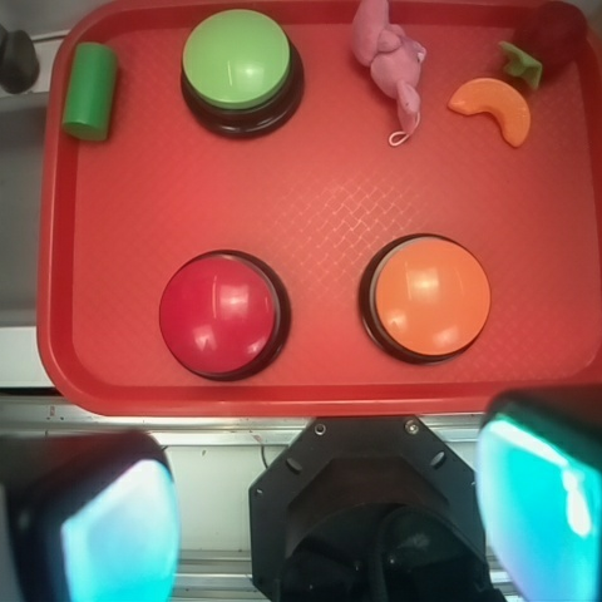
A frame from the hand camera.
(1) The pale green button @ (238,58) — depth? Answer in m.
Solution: 0.26 meters.
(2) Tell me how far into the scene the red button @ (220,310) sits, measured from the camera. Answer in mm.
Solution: 243 millimeters.
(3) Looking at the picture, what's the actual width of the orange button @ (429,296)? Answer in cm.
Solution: 7 centimeters.
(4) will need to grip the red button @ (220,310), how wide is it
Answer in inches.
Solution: 3 inches.
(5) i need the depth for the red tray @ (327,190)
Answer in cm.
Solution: 29 centimeters.
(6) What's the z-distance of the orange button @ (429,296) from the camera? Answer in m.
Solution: 0.25 meters.
